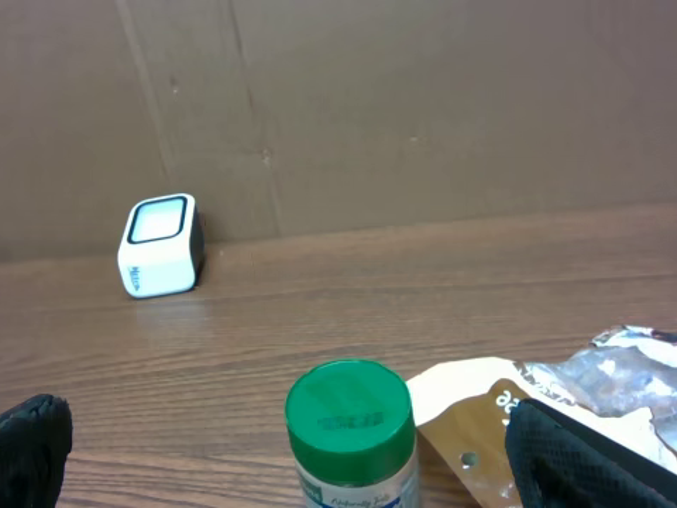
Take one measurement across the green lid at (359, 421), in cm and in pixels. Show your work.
True size ≈ 5.9 cm
Opposite edges: (290, 433), (411, 413)
Size in pixels = sqrt((411 - 290)^2 + (433 - 413)^2) = 123 px
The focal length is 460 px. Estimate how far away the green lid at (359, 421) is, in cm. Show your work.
Distance from the camera = focal length * true size / size in pixels = 460 * 5.9 / 123 = 22.1 cm
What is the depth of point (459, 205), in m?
0.587
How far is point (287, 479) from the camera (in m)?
0.297
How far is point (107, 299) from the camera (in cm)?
57.9
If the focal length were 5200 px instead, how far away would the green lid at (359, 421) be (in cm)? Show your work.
Distance from the camera = focal length * true size / size in pixels = 5200 * 5.9 / 123 = 249.4 cm
